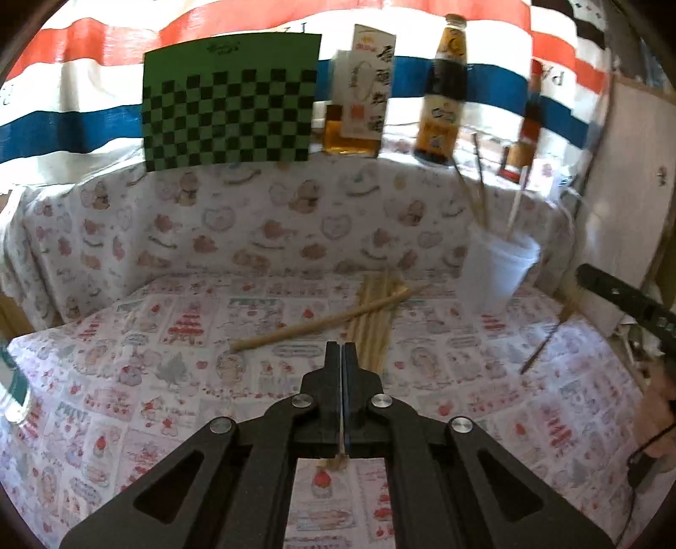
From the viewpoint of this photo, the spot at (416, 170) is 11.0 inches away.
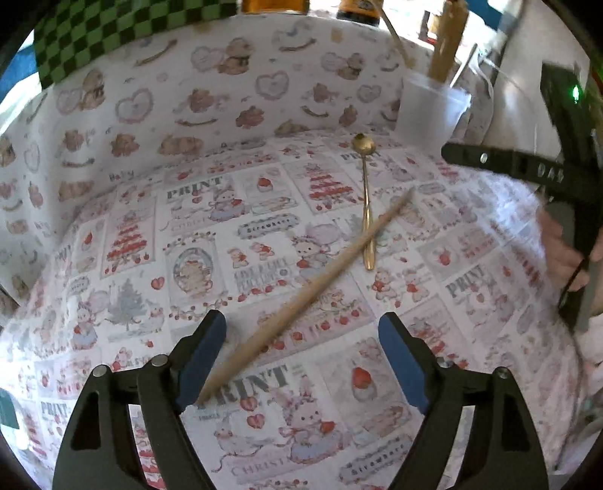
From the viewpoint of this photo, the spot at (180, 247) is 5.8 inches away.
